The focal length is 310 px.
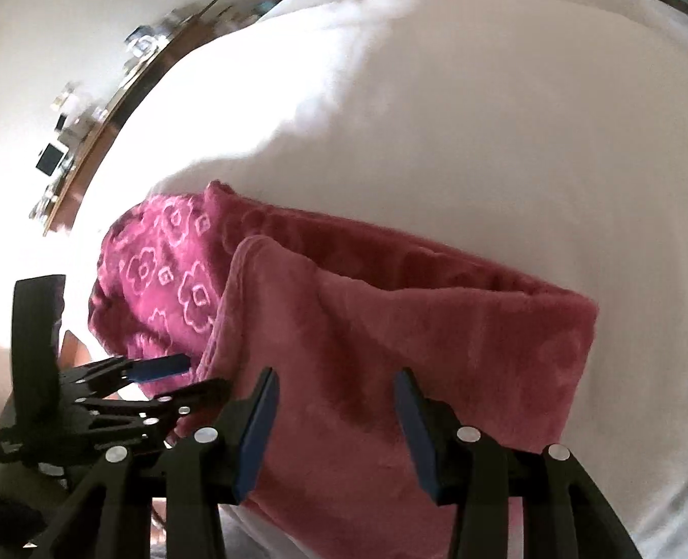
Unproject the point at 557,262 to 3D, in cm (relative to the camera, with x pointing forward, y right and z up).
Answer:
(17.6, 14.6, 1.4)

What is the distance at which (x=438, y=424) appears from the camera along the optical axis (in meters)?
0.082

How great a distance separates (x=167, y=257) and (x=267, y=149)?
0.173 meters

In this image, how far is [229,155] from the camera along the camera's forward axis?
36.2 centimetres

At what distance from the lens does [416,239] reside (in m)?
0.191

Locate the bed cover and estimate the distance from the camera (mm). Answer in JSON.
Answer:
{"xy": [439, 143], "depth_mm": 238}

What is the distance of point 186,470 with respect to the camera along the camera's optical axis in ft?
0.193

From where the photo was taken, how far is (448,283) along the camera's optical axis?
0.174 meters

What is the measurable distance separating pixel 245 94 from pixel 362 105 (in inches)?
8.63

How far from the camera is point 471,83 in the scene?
0.241m

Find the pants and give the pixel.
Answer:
(388, 331)

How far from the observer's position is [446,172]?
228mm

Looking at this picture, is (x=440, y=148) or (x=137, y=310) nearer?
(x=440, y=148)

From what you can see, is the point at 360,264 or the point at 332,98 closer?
the point at 360,264

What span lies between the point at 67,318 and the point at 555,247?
34.00 inches

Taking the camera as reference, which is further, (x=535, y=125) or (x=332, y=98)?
(x=332, y=98)

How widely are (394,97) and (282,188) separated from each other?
14.8 centimetres

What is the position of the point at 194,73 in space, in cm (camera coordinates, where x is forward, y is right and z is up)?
(46.3, -28.7, 41.4)

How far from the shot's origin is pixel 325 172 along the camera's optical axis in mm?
281
